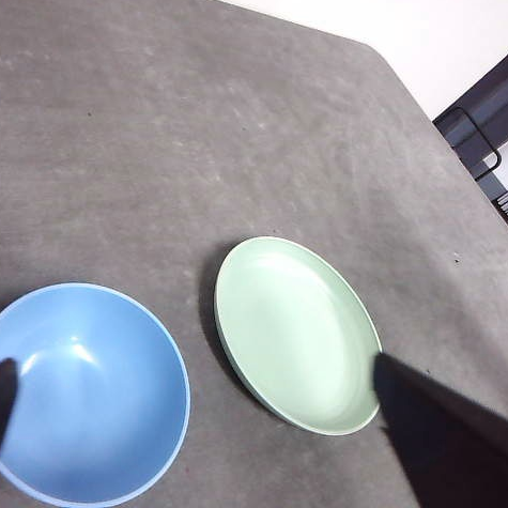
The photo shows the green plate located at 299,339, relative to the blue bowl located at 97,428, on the right.
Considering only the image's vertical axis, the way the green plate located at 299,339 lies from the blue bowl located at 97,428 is up.
